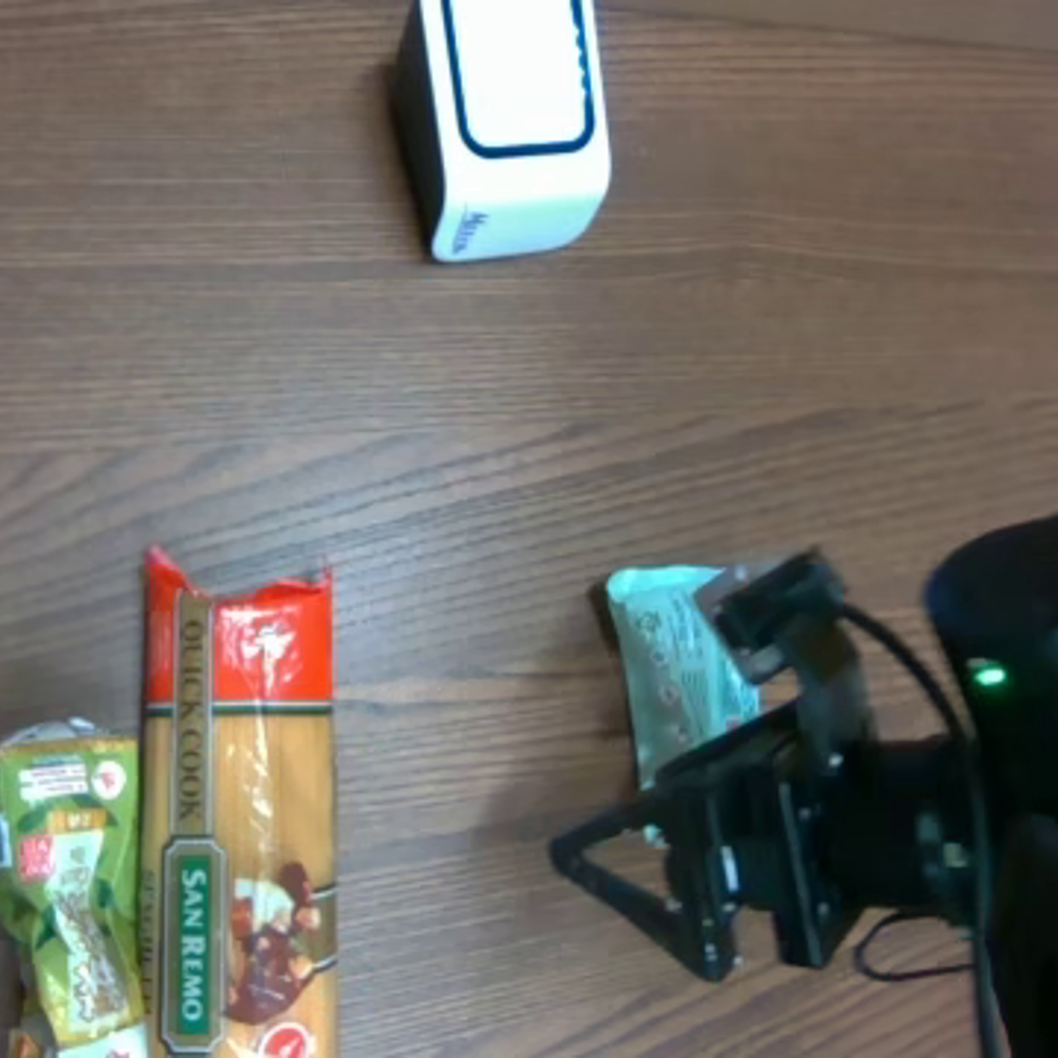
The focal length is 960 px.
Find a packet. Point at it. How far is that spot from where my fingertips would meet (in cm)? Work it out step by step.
Where the fingertips would meet: at (462, 869), depth ≈ 9.5 cm
Packet: at (242, 689), depth ≈ 38.6 cm
Forward = object depth - fingertip depth = 38.6 - 9.5 = 29.1 cm
Right of the fingertips ≈ -9.2 cm
Down from the fingertips ≈ 3.0 cm
Total distance = sqrt(forward^2 + right^2 + down^2) = sqrt(29.1^2 + (-9.2)^2 + 3.0^2) = 30.7 cm
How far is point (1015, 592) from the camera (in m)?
0.26
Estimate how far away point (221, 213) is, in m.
0.47
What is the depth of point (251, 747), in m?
0.39
